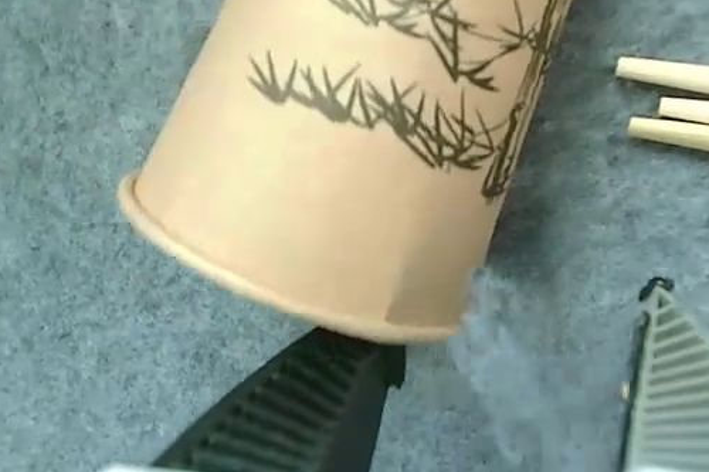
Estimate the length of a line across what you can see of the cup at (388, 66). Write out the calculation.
Physical span ≈ 5.9 cm
Endpoints: (221, 8), (532, 116)
Apparent span = √((532 − 221)² + (116 − 8)²) = 329 px
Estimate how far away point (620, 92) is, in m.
0.143
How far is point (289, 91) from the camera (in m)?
0.101
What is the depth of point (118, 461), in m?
0.210
